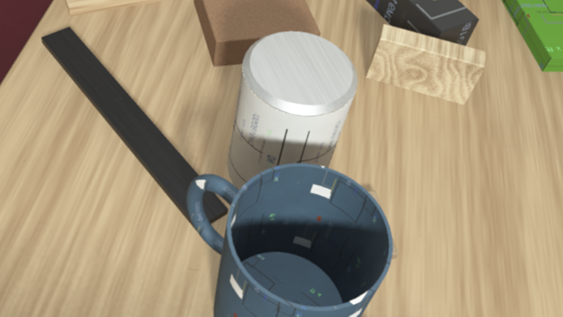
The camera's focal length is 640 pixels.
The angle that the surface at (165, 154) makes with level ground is 0°.
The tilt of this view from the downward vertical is 38°.
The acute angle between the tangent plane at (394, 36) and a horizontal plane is 0°.
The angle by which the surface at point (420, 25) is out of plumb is 0°.
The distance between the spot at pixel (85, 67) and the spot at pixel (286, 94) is 8 inches.
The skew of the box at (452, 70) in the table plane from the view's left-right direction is 13°.
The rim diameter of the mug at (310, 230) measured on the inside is 3 inches.
